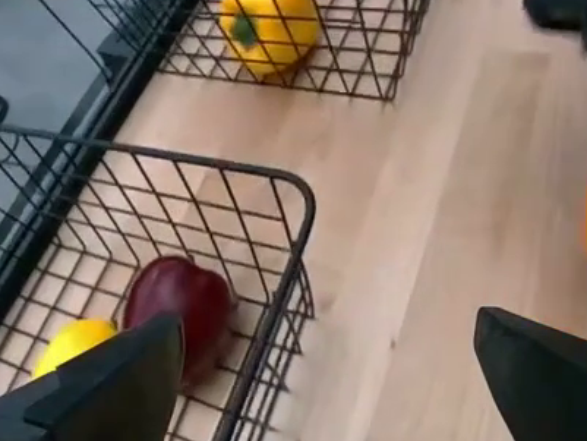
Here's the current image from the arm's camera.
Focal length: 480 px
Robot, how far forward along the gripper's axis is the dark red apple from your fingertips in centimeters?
16.0
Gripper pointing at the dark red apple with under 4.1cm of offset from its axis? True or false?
false
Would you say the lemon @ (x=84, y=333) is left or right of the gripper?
left
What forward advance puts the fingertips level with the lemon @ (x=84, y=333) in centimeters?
16.2
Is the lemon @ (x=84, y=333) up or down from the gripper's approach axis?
down
